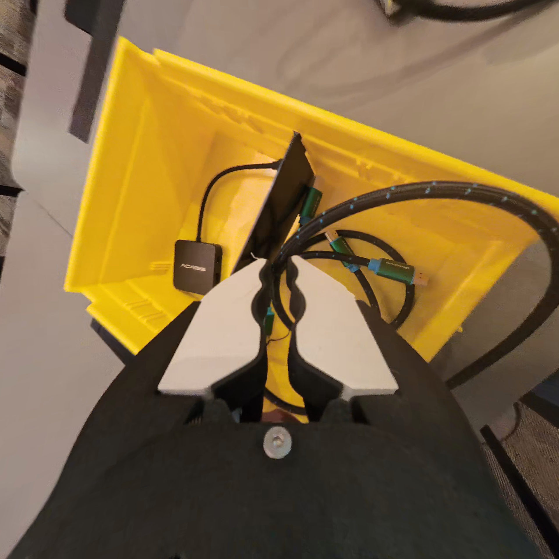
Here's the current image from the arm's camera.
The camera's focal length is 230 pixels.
Is the small black adapter box at 196,266 farther from the camera than the black divider at 281,205? Reply YES or NO. Answer: YES.
In three-dimensional space, how far apart are the black divider at 281,205 and the yellow bin at 130,169? Answer in centimeters. Answer: 14.3 cm.
Compute the depth of the yellow bin at 130,169 in camera coordinates. Answer in centimeters. Answer: 21.0 cm.
How far from the spot at 181,322 is the small black adapter box at 196,266? Answer in centimeters. Answer: 20.0 cm.
Find the depth of the spot at 304,303. Answer in centimeters. Answer: 9.3 cm.
